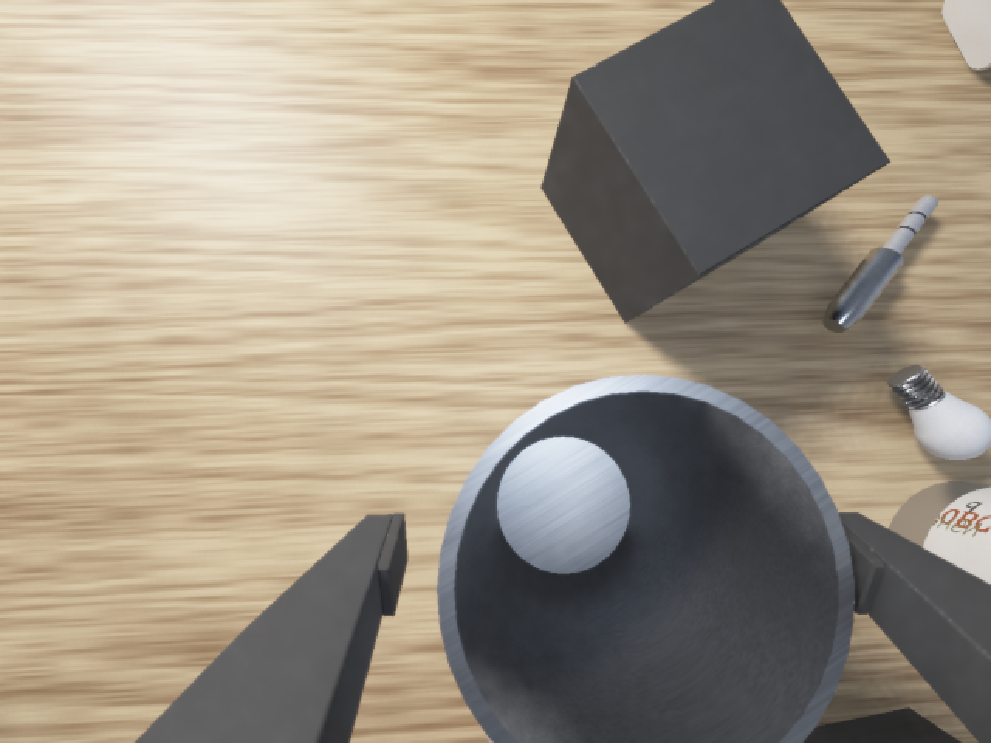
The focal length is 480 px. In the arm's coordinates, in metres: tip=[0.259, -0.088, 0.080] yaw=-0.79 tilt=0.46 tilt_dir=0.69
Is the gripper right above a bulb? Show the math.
Bulb: pixel (942, 417)
Spot straight below the gripper: (557, 489)
Error right in the image ~ 0.130 m
Error up in the image ~ 0.025 m
Image right, in the arm's axes = (cos(yaw), sin(yaw)) = (cos(-0.79), sin(-0.79)) = (0.704, -0.710)
Image up, in the arm's axes = (-sin(yaw), cos(yaw)) = (0.710, 0.704)
Move = error right * image right + error up * image up = 0.130 * (0.704, -0.710) + 0.025 * (0.710, 0.704) = (0.109, -0.075) m
New position = tip + move = (0.259, -0.088) + (0.109, -0.075) = (0.368, -0.163) m
Length of the move = sqrt(0.109**2 + (-0.075)**2) = 0.132 m
Lined up (within 0.02 m)? 0.132 >= 0.02, so no
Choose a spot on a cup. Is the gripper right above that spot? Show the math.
Cup: pixel (644, 573)
Spot straight below the gripper: (557, 489)
Error right in the image ~ 0.022 m
Error up in the image ~ -0.022 m
Image right, in the arm's axes = (cos(yaw), sin(yaw)) = (cos(-0.79), sin(-0.79)) = (0.704, -0.710)
Image up, in the arm's axes = (-sin(yaw), cos(yaw)) = (0.710, 0.704)
Move = error right * image right + error up * image up = 0.022 * (0.704, -0.710) + (-0.022) * (0.710, 0.704) = (0.000, -0.031) m
New position = tip + move = (0.259, -0.088) + (0.000, -0.031) = (0.259, -0.119) m
Length of the move = sqrt(0.000**2 + (-0.031)**2) = 0.031 m
Lined up (within 0.02 m)? 0.031 >= 0.02, so no
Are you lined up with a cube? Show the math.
Cube: pixel (700, 149)
Spot straight below the gripper: (557, 489)
Error right in the image ~ 0.029 m
Error up in the image ~ 0.093 m
Image right, in the arm's axes = (cos(yaw), sin(yaw)) = (cos(-0.79), sin(-0.79)) = (0.704, -0.710)
Image up, in the arm's axes = (-sin(yaw), cos(yaw)) = (0.710, 0.704)
Move = error right * image right + error up * image up = 0.029 * (0.704, -0.710) + 0.093 * (0.710, 0.704) = (0.086, 0.045) m
New position = tip + move = (0.259, -0.088) + (0.086, 0.045) = (0.345, -0.043) m
Length of the move = sqrt(0.086**2 + 0.045**2) = 0.097 m
Lined up (within 0.02 m)? 0.097 >= 0.02, so no
